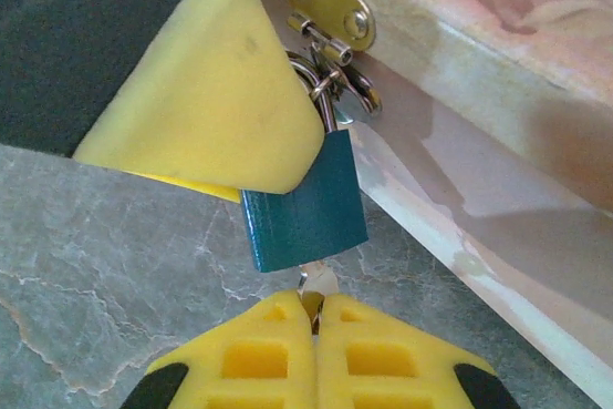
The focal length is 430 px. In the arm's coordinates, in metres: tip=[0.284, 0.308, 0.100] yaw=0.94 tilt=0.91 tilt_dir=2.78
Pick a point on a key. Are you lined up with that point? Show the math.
Key: pixel (318, 283)
Spot straight below the gripper: (391, 327)
Offset right in the image ≈ 0.000 m
Offset up in the image ≈ 0.006 m
Image right, in the arm's axes = (cos(yaw), sin(yaw)) = (cos(0.94), sin(0.94)) = (0.590, 0.808)
Image up, in the arm's axes = (-sin(yaw), cos(yaw)) = (-0.808, 0.590)
Move = offset right * image right + offset up * image up = 0.000 * (0.590, 0.808) + 0.006 * (-0.808, 0.590) = (-0.005, 0.004) m
New position = tip + move = (0.284, 0.308) + (-0.005, 0.004) = (0.279, 0.312) m
Length of the move = sqrt((-0.005)^2 + 0.004^2) = 0.006 m
Lined up (within 0.02 m)? 0.006 < 0.02, so yes
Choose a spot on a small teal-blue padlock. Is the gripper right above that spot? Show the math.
Small teal-blue padlock: pixel (304, 211)
Spot straight below the gripper: (391, 327)
Offset right in the image ≈ 0.002 m
Offset up in the image ≈ 0.019 m
Image right, in the arm's axes = (cos(yaw), sin(yaw)) = (cos(0.94), sin(0.94)) = (0.590, 0.808)
Image up, in the arm's axes = (-sin(yaw), cos(yaw)) = (-0.808, 0.590)
Move = offset right * image right + offset up * image up = 0.002 * (0.590, 0.808) + 0.019 * (-0.808, 0.590) = (-0.014, 0.013) m
New position = tip + move = (0.284, 0.308) + (-0.014, 0.013) = (0.270, 0.321) m
Length of the move = sqrt((-0.014)^2 + 0.013^2) = 0.019 m
Lined up (within 0.02 m)? 0.019 < 0.02, so yes
